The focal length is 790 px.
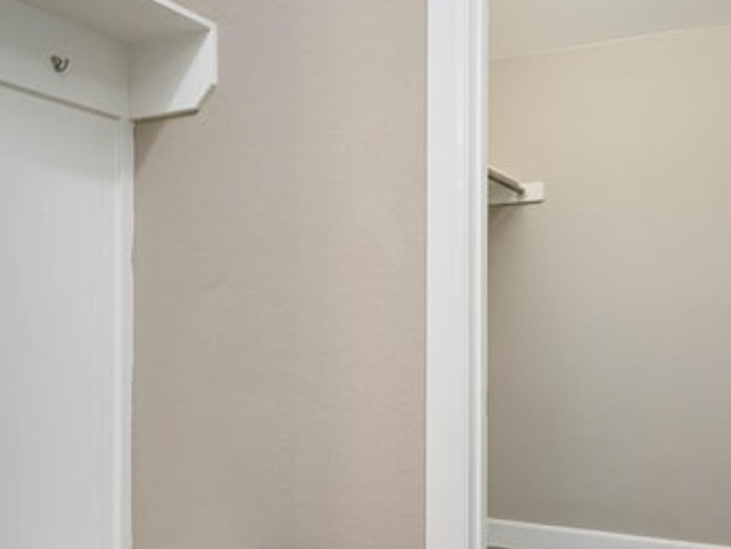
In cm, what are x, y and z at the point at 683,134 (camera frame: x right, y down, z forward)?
(129, -56, 322)

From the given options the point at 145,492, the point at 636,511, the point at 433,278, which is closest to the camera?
the point at 433,278

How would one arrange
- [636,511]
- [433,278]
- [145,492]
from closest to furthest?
1. [433,278]
2. [145,492]
3. [636,511]

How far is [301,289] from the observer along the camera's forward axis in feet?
5.47

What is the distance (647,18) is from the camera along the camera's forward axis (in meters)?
3.18

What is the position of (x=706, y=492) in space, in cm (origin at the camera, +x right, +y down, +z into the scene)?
(137, 88, 309)

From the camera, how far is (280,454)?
5.48 ft

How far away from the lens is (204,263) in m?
1.80

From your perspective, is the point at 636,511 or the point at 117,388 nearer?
the point at 117,388

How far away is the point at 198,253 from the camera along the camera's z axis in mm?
1805

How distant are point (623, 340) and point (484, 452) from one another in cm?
196

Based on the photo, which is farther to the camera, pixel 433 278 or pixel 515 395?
pixel 515 395

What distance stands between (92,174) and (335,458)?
86 cm

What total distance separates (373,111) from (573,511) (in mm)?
2374

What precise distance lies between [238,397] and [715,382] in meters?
2.17

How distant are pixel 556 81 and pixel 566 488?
5.82 feet

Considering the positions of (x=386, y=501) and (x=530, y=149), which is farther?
(x=530, y=149)

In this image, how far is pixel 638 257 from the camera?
328cm

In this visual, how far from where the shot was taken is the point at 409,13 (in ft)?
5.21

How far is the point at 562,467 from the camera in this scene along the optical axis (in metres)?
3.39

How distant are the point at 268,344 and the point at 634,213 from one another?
211 cm

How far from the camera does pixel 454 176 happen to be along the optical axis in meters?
1.51

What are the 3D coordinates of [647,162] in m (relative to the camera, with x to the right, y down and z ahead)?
(1.17, -0.46, 3.28)
